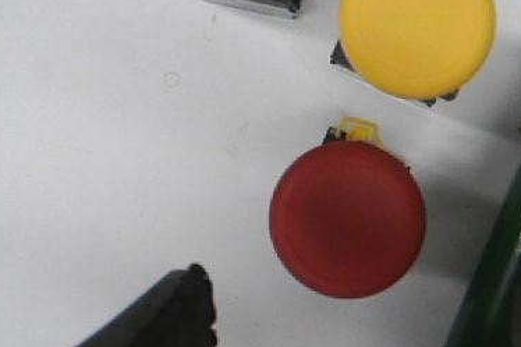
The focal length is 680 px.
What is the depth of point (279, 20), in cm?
23.8
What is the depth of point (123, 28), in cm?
23.6
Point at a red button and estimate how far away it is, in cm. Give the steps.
Position in the image: (347, 204)
Edge pixels: (347, 142), (347, 297)
Span in the image = 297 − 142 = 155 px
Actual span ≈ 3.8 cm
Distance from the camera = focal length × actual span ÷ span in the image = 680 × 3.8 ÷ 155 = 16.7 cm
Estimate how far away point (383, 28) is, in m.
0.164
